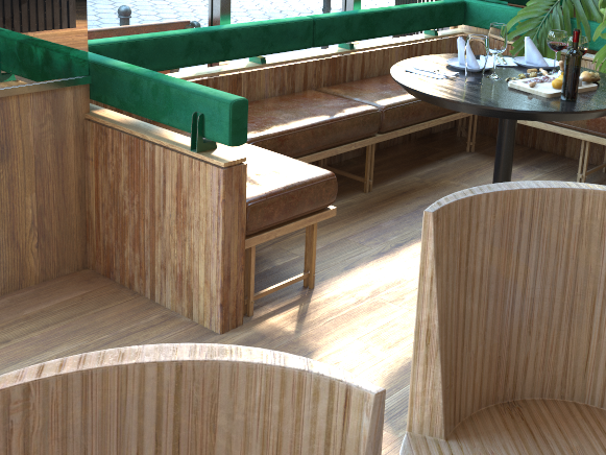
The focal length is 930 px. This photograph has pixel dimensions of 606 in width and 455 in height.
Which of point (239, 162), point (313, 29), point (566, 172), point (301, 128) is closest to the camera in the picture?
point (239, 162)

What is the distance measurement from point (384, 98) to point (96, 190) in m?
1.63

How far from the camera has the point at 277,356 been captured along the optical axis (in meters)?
1.05

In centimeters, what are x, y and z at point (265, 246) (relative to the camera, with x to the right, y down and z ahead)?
(-16, 8, 413)

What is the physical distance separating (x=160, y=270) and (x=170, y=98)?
652 mm

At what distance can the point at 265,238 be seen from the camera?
3.45 metres

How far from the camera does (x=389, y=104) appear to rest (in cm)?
463

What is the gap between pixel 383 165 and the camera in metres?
5.20

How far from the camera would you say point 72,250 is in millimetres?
3829

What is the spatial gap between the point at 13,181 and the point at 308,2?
204 centimetres

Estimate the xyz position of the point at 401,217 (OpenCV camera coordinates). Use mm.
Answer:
(470, -45, 4475)

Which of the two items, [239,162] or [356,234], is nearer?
[239,162]

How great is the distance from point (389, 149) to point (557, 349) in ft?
12.7

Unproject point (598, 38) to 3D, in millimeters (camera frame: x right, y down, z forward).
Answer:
(1689, -1081, 5097)

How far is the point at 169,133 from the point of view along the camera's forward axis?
3.47m

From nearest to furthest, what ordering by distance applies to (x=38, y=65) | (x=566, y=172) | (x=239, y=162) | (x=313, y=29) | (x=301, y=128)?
1. (x=239, y=162)
2. (x=38, y=65)
3. (x=301, y=128)
4. (x=313, y=29)
5. (x=566, y=172)

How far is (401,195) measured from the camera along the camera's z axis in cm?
476

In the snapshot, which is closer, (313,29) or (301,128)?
(301,128)

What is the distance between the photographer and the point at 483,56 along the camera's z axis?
3.81m

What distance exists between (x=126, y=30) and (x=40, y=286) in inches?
47.2

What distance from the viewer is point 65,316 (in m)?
3.52

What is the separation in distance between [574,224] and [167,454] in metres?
0.85
